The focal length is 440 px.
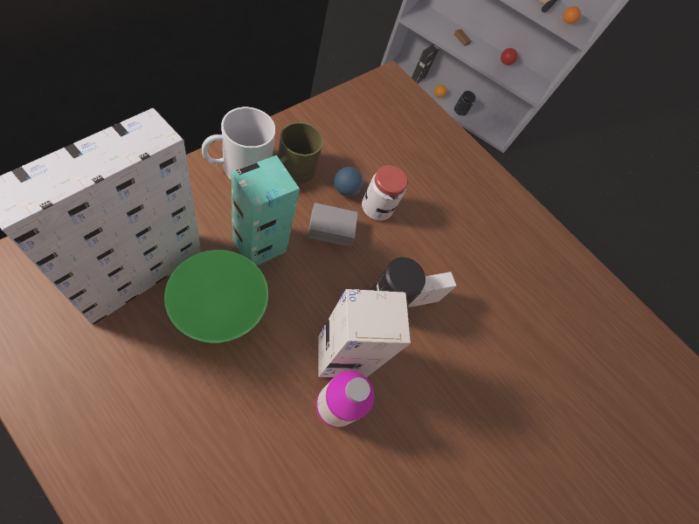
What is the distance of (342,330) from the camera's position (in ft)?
1.791

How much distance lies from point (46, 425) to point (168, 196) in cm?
35.6

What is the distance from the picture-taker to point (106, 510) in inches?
22.26

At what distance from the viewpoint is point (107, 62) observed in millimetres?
867

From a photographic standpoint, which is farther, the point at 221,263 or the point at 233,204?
the point at 221,263

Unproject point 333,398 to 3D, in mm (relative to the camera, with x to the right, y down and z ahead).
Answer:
(-22, 184, 587)

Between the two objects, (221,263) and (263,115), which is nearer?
(221,263)

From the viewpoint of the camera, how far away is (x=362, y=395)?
0.562 metres

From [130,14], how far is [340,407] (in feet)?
2.661

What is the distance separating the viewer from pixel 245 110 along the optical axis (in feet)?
2.537

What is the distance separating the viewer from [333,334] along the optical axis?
23.83 inches

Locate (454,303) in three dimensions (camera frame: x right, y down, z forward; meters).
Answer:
(0.198, 0.078, 0.819)

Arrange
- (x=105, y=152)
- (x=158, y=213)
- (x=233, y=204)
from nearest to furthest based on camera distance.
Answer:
(x=105, y=152) → (x=158, y=213) → (x=233, y=204)

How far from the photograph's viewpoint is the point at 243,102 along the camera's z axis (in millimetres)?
1240

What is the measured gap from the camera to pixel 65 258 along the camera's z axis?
1.641ft

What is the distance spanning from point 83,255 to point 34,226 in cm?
9.3

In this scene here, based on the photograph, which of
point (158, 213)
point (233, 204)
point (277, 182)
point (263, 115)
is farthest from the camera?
point (263, 115)

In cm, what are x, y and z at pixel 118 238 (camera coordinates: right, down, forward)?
(-28.8, -2.9, 54.4)

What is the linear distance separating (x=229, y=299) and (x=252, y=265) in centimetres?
7.2

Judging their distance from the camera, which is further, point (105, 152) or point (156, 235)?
point (156, 235)

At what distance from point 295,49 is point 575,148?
1.784 m

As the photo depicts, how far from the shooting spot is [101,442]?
597 millimetres

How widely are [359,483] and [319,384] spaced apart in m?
0.155
